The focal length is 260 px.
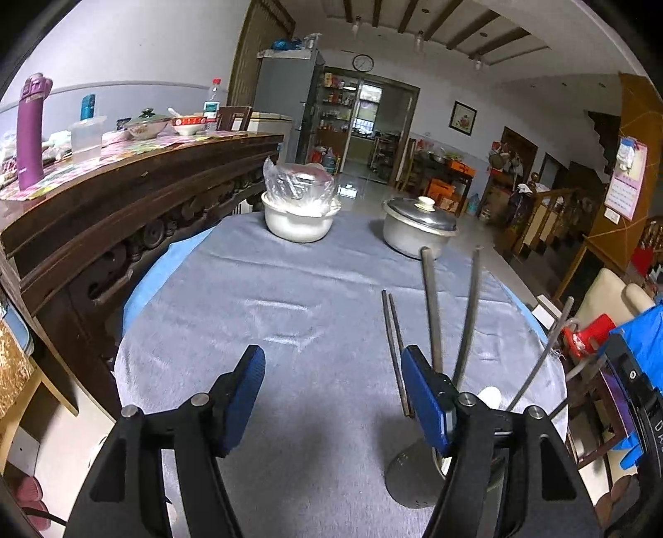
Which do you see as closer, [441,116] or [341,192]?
[341,192]

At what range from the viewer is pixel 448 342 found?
38.1 centimetres

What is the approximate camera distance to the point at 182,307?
326mm

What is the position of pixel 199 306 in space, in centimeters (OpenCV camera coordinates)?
(-19.2, 3.4, 33.7)

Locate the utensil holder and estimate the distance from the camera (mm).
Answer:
[414,480], 153 mm

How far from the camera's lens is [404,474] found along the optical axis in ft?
0.550

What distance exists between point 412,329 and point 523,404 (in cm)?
23.9

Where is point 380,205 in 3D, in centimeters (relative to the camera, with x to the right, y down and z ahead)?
(62.2, -99.2, 309.1)

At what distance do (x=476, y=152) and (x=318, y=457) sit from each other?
17.168ft

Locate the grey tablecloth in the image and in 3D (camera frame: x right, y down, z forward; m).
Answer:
(257, 298), at (-0.113, 0.023, 0.380)

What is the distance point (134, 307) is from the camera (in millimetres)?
296

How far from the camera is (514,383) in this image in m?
0.322

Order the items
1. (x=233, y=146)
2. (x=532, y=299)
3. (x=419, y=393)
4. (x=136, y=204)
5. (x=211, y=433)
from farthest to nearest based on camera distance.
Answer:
(x=532, y=299), (x=233, y=146), (x=136, y=204), (x=419, y=393), (x=211, y=433)

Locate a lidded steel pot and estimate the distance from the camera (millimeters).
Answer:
(419, 228), 544 millimeters

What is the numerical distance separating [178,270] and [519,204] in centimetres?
337.2

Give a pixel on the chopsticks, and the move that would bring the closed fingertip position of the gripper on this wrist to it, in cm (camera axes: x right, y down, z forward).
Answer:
[391, 350], offset (8.6, 6.0, 21.5)

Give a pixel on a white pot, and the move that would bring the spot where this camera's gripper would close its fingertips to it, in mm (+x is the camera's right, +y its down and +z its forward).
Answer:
(298, 219), offset (-66, -165, 375)

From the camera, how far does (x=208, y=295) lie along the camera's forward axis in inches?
14.18

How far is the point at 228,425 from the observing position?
6.6cm

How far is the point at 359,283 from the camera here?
0.472 meters

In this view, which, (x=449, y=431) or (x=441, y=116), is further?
(x=441, y=116)

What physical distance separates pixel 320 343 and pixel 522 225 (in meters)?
3.351
